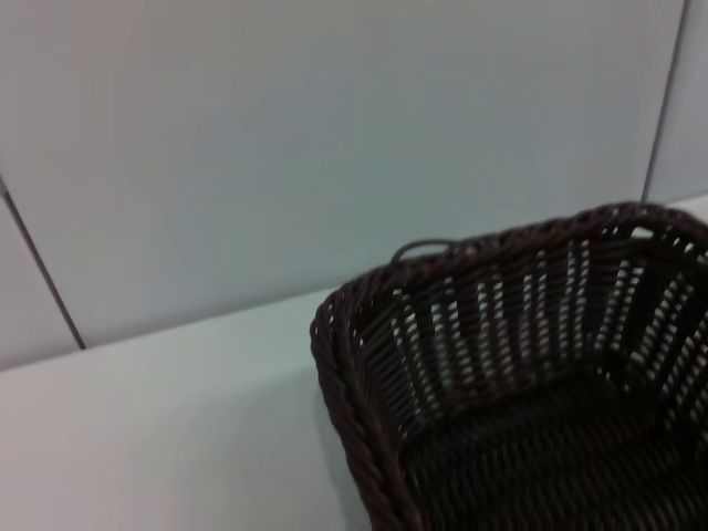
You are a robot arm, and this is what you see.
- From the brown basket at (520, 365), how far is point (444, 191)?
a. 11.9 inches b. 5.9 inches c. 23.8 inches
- b.
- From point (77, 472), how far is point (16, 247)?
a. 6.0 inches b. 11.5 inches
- a.
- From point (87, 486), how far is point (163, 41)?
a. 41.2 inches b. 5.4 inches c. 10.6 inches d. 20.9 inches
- c.
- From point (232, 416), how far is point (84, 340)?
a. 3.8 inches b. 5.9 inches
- b.
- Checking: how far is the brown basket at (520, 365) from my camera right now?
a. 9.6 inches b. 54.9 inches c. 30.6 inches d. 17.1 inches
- d.
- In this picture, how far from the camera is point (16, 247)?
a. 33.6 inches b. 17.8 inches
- b.
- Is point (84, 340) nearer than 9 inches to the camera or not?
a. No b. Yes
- a.
